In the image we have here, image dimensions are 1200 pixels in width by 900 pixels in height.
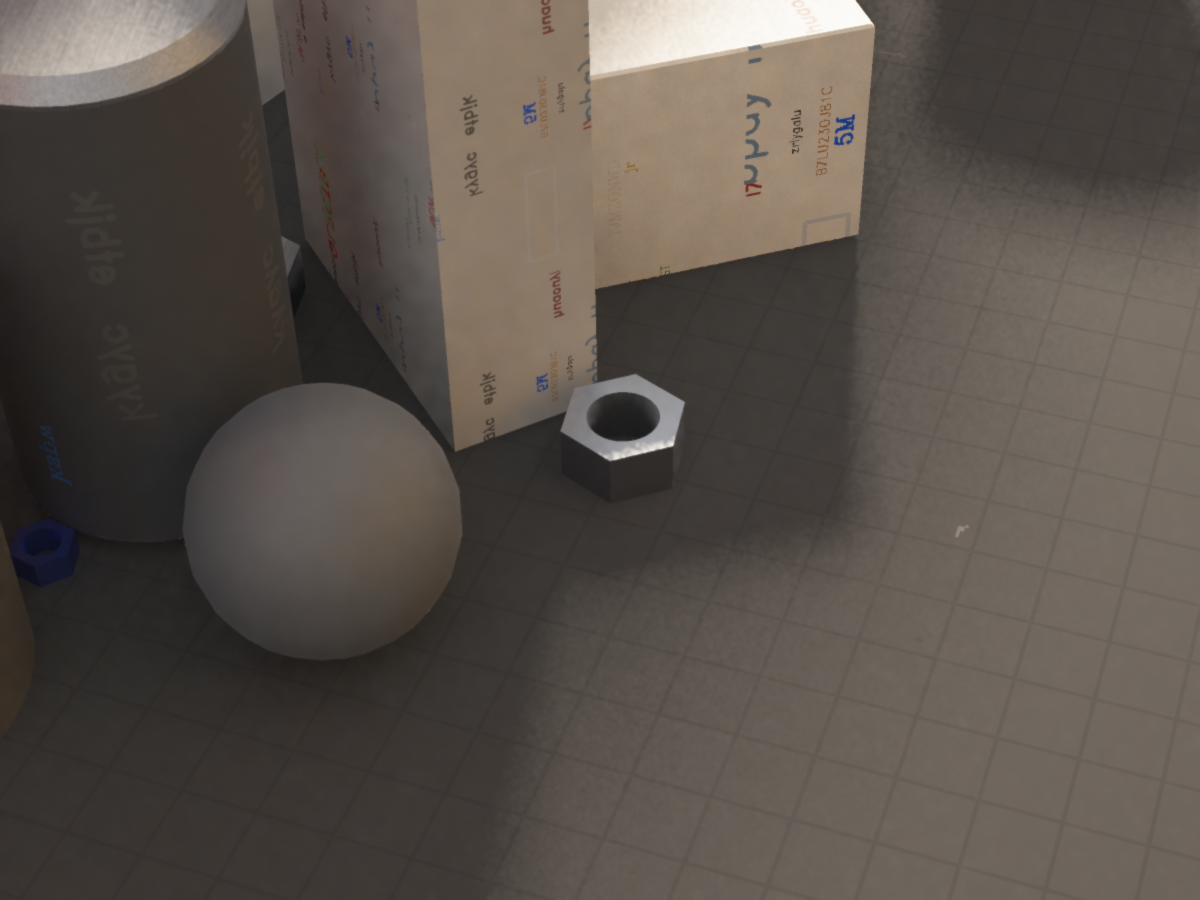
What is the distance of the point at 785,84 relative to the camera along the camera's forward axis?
1.697 feet

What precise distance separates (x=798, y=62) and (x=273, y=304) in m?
0.143

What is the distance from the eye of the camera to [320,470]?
41.7cm

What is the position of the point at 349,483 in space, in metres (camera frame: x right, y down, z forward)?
(-0.048, 0.006, 0.418)

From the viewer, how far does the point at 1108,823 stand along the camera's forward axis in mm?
420

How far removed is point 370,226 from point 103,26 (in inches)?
4.07

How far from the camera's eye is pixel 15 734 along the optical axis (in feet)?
1.445

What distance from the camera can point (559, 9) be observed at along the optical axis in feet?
1.427

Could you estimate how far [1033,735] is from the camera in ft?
1.430

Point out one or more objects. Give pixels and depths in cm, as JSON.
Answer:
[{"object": "nut", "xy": [40, 542], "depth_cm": 47.7}]

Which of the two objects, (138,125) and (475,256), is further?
(475,256)

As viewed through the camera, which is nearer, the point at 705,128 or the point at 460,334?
the point at 460,334

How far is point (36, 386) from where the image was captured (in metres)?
0.449

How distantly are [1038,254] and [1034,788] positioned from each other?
172 millimetres

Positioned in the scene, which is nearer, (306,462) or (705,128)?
(306,462)

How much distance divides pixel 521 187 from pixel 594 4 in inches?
3.26

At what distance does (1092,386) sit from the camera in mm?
513

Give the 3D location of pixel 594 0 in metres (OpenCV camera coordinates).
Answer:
(-0.001, -0.109, 0.523)
